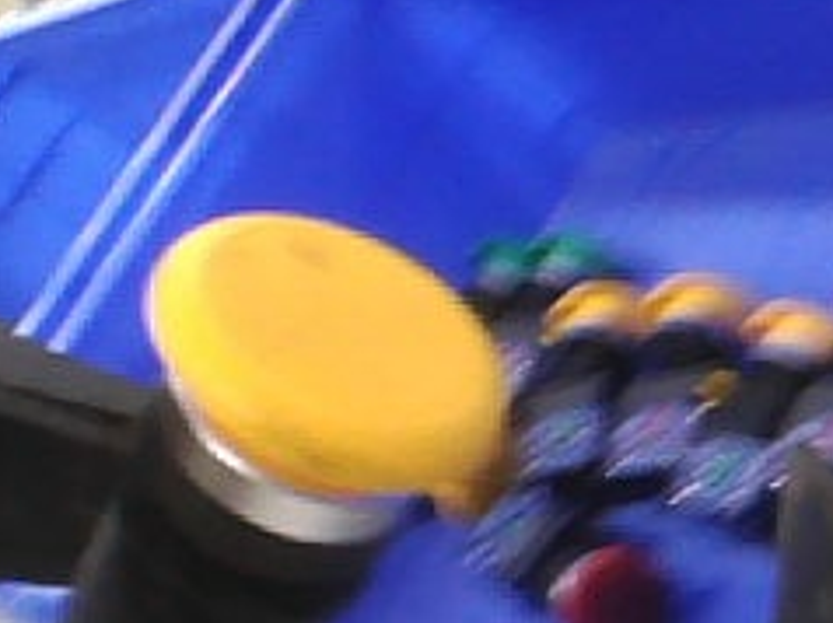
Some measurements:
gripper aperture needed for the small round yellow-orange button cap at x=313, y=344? 3.3cm
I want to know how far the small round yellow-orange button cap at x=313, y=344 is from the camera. 16.0cm
